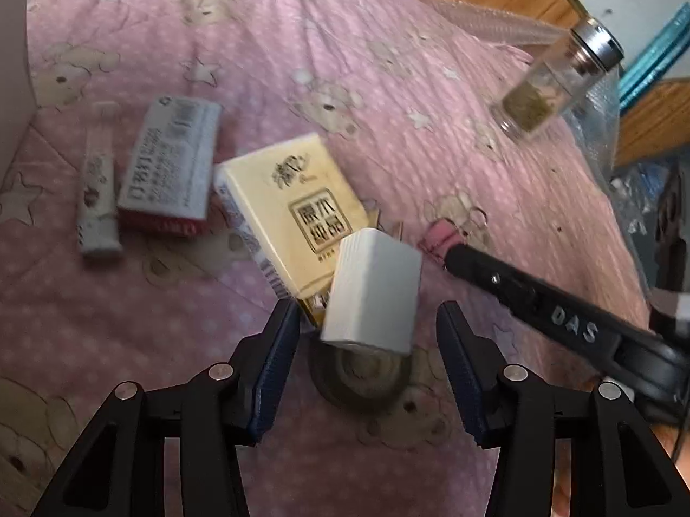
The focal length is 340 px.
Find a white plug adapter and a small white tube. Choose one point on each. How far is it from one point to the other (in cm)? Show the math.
White plug adapter: pixel (373, 292), depth ~ 11.9 cm
Small white tube: pixel (96, 192), depth ~ 10.3 cm
Difference in the image plane ~ 11.8 cm
Depth difference = 11.9 - 10.3 = 1.6 cm
Distance = sqrt(difference in the image plane**2 + depth difference**2) = sqrt(11.8**2 + 1.6**2) = 11.9 cm
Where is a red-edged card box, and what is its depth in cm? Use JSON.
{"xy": [171, 168], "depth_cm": 12.0}
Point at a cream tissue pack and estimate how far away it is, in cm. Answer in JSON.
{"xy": [295, 211], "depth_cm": 13.4}
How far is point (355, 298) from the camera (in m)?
0.12
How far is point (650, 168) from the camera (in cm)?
126.7
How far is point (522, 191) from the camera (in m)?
0.31
